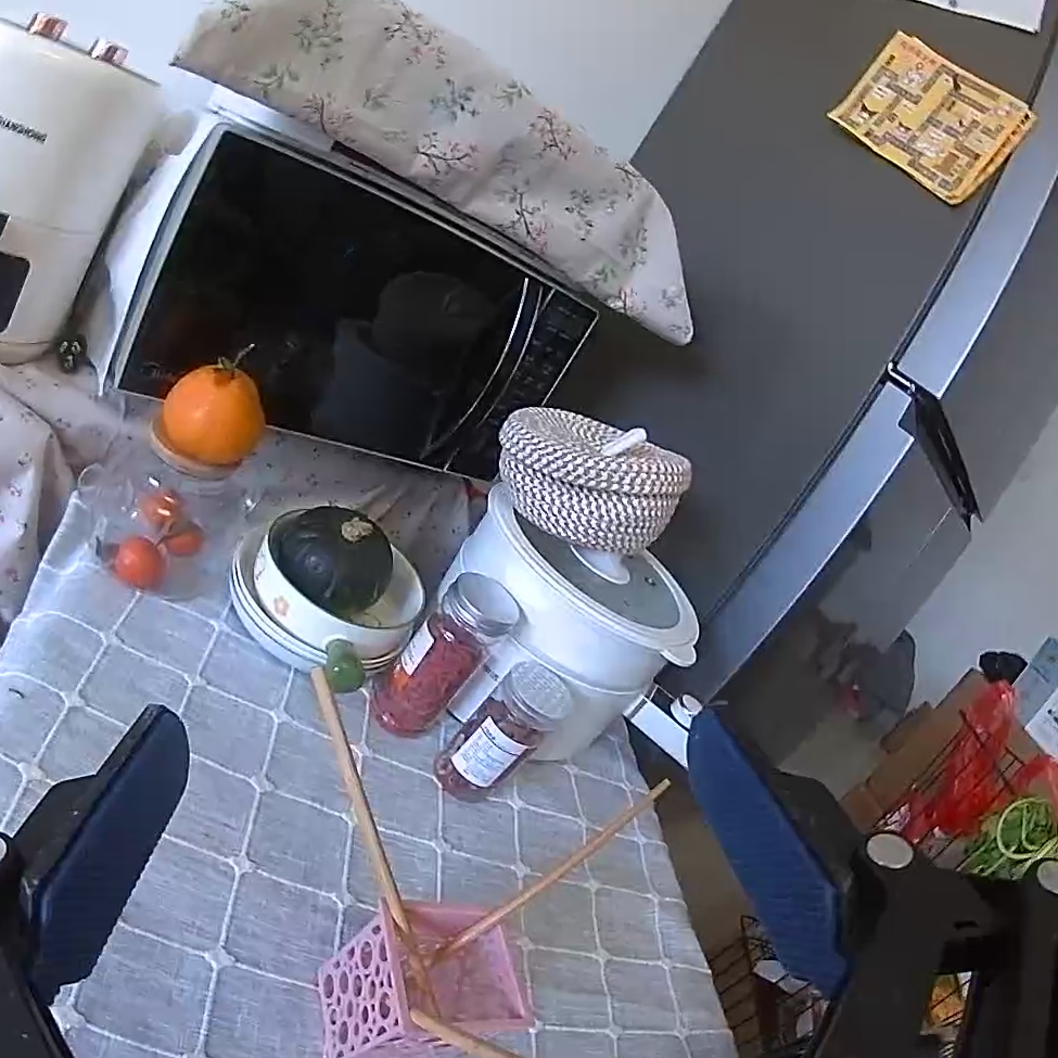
Would the dark squash located at x=335, y=555 be on the left or right hand side of a person looking over the camera's shoulder?
left
An arrow in the image starts at the dark squash located at x=335, y=555 and ends at the white rice cooker located at x=607, y=619. Ignoring vertical movement, which way does it point, right or left?
right
